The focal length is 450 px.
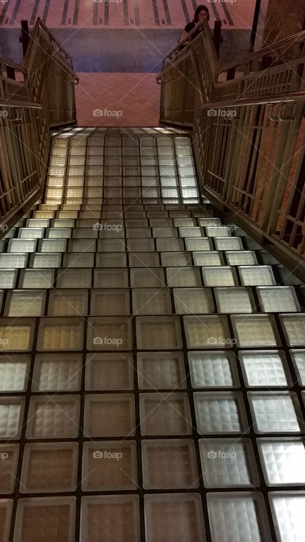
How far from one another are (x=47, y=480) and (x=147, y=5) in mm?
11304

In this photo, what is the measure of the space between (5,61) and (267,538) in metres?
3.59

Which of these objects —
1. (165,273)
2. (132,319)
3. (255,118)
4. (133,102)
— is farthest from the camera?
(133,102)

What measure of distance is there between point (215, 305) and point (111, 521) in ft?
3.85

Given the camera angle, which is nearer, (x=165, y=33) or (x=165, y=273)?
(x=165, y=273)

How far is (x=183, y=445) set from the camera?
1707 millimetres

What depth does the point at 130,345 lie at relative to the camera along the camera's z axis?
2.04m

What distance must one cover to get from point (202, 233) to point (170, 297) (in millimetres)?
1274

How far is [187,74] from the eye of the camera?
21.0 ft

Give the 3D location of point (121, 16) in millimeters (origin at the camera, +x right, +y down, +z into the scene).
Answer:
(-668, -5479, 10224)

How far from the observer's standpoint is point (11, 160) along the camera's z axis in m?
3.49

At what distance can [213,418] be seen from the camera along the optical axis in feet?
5.88

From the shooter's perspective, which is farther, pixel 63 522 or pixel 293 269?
pixel 293 269

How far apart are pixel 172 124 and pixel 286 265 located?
5050mm

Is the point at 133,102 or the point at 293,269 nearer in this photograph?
the point at 293,269

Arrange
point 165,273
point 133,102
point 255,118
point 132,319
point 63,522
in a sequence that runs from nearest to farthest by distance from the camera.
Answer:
1. point 63,522
2. point 132,319
3. point 165,273
4. point 255,118
5. point 133,102

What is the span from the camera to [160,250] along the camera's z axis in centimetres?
308

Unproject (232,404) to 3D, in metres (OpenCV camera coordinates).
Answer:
(0.33, 0.56, 1.84)

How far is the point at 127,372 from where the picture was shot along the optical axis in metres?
1.94

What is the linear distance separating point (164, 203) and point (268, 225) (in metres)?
2.19

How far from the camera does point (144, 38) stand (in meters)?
9.58

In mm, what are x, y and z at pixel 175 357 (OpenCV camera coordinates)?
(104, 390, 2011)

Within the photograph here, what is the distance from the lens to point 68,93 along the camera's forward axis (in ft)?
23.4
